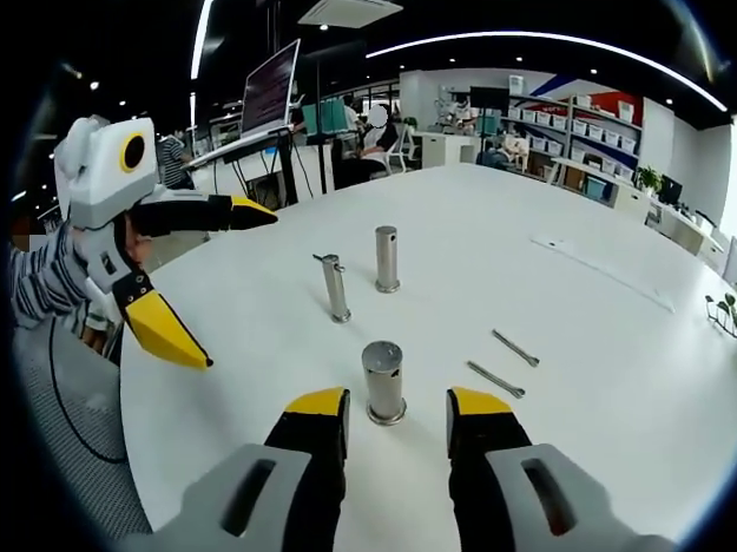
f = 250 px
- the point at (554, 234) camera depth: 0.354 m.
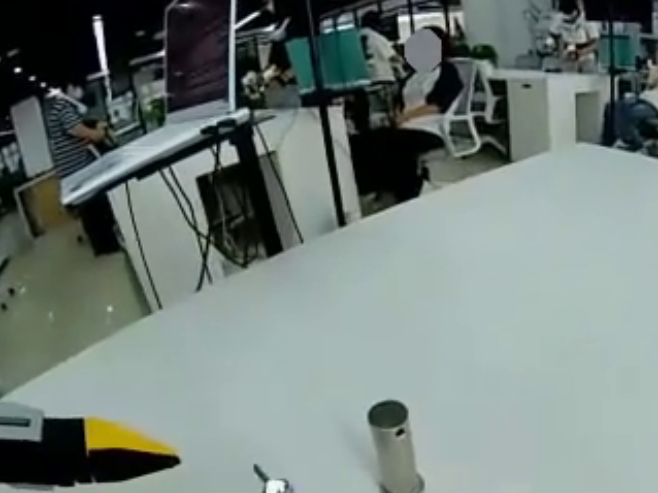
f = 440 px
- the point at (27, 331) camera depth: 2.257 m.
